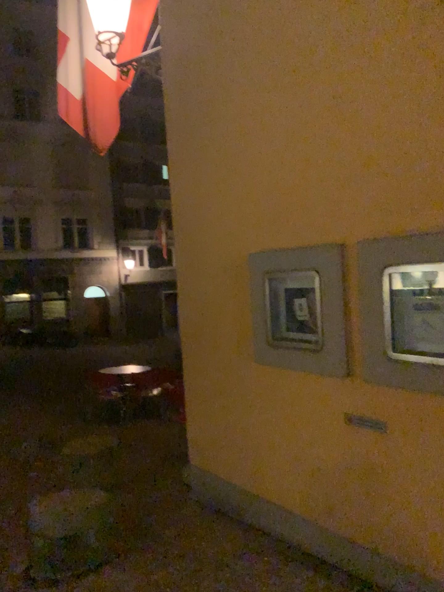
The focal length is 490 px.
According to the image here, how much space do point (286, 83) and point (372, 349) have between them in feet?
5.16

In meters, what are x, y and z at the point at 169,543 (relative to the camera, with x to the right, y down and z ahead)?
(-0.33, 1.62, 3.15)

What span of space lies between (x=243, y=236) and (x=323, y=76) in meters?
1.07

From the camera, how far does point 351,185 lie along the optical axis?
8.24 feet

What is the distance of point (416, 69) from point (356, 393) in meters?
1.57

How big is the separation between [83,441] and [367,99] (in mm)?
3713

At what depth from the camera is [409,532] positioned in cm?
238

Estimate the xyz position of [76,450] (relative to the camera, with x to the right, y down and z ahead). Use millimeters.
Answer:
(-1294, 1444, 4410)

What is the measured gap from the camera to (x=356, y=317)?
248cm

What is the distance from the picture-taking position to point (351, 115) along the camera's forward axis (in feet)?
8.14

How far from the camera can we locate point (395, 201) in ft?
7.61

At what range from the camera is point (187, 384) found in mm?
3855

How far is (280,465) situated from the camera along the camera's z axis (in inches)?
121

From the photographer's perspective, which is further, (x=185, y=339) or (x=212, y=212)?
(x=185, y=339)

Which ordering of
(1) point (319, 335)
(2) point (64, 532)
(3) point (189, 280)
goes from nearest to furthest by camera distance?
1. (1) point (319, 335)
2. (2) point (64, 532)
3. (3) point (189, 280)

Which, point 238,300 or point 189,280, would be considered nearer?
point 238,300

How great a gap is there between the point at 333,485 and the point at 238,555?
74cm

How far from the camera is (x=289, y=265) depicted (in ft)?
9.35

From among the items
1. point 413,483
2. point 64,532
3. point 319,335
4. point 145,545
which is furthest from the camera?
point 145,545

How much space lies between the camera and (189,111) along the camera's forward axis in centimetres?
358

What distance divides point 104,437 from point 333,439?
2.62 metres

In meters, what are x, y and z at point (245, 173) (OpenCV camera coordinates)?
(0.16, -0.75, 3.17)

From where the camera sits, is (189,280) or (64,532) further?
(189,280)
